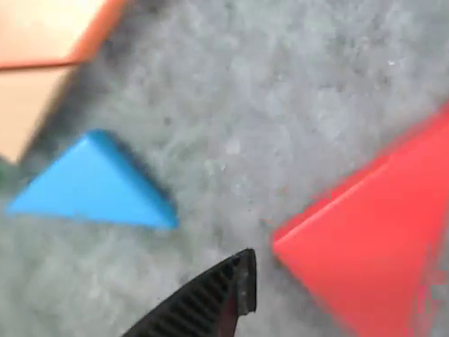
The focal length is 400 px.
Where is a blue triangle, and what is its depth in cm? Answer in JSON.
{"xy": [95, 194], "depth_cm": 11.5}
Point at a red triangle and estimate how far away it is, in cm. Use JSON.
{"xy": [381, 253], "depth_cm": 12.4}
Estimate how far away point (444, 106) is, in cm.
11.5
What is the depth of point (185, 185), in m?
0.123
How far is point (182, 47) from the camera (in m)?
0.107
